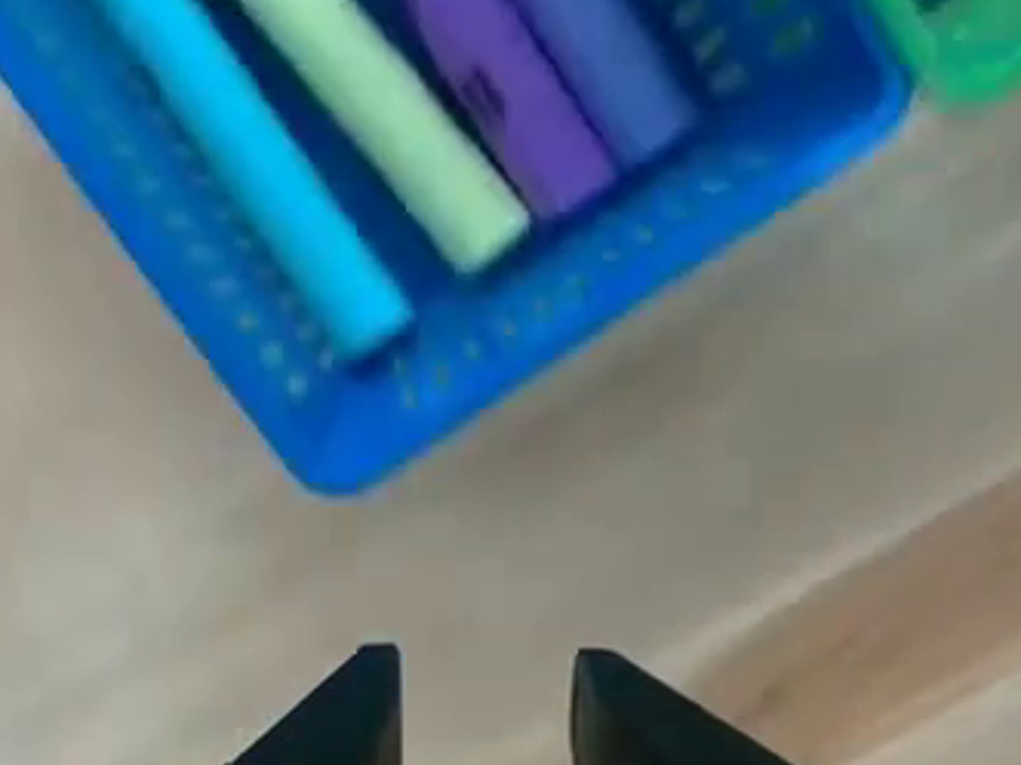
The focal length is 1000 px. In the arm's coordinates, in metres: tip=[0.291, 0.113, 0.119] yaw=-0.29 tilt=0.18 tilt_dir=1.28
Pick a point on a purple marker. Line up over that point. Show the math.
Purple marker: at (499, 72)
Spot straight below the gripper: (460, 523)
Gap right in the picture ≈ 0.006 m
Gap up in the picture ≈ 0.089 m
Picture right, in the arm's axes = (cos(yaw), sin(yaw)) = (cos(-0.29), sin(-0.29)) = (0.958, -0.286)
Picture up, in the arm's axes = (-sin(yaw), cos(yaw)) = (0.286, 0.958)
Move = gap right · picture right + gap up · picture up = 0.006 · (0.958, -0.286) + 0.089 · (0.286, 0.958) = (0.031, 0.084) m
Goal = tip + move = (0.291, 0.113) + (0.031, 0.084) = (0.322, 0.197) m
Length of the move = √(0.031² + 0.084²) = 0.090 m
Lined up before moving (within 0.02 m)? 0.090 ≥ 0.02, so no
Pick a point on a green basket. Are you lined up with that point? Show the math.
Green basket: at (1004, 16)
Spot straight below the gripper: (460, 523)
Gap right in the picture ≈ 0.084 m
Gap up in the picture ≈ 0.091 m
Picture right, in the arm's axes = (cos(yaw), sin(yaw)) = (cos(-0.29), sin(-0.29)) = (0.958, -0.286)
Picture up, in the arm's axes = (-sin(yaw), cos(yaw)) = (0.286, 0.958)
Move = gap right · picture right + gap up · picture up = 0.084 · (0.958, -0.286) + 0.091 · (0.286, 0.958) = (0.106, 0.063) m
Goal = tip + move = (0.291, 0.113) + (0.106, 0.063) = (0.397, 0.176) m
Length of the move = √(0.106² + 0.063²) = 0.123 m
Lined up (within 0.02 m)? 0.123 ≥ 0.02, so no
